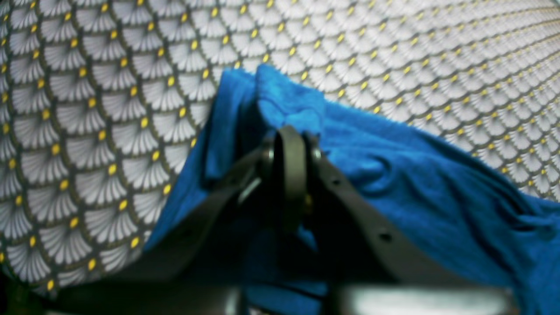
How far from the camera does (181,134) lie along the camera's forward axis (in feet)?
0.605

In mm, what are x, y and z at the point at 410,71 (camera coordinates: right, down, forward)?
(134, -94, 251)

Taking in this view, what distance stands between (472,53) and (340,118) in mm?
208

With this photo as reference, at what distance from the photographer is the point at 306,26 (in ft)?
0.776

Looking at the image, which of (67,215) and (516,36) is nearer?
(67,215)

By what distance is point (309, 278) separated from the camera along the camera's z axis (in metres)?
0.164

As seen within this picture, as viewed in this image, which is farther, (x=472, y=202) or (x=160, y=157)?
(x=472, y=202)

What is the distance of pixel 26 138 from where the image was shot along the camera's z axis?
6.28 inches

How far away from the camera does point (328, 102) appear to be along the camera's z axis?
0.215 m

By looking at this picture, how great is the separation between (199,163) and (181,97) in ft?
0.188

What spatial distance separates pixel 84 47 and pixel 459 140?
349 millimetres

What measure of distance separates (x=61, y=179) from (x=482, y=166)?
1.134ft

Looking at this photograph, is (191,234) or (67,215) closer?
(191,234)

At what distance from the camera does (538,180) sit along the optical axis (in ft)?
0.832

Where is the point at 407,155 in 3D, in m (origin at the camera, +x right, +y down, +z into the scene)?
(0.110, -0.004, 0.211)

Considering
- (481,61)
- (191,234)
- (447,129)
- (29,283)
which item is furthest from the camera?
(481,61)

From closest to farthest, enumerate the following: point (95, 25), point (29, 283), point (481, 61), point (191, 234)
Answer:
point (191, 234) → point (29, 283) → point (95, 25) → point (481, 61)

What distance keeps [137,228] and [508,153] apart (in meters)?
0.360

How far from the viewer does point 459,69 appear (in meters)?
0.269

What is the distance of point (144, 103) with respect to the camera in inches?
7.17

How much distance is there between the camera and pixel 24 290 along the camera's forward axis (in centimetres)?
14.0

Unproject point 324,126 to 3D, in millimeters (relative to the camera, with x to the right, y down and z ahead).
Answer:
(35, -29, 205)

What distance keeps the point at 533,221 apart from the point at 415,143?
13.6cm
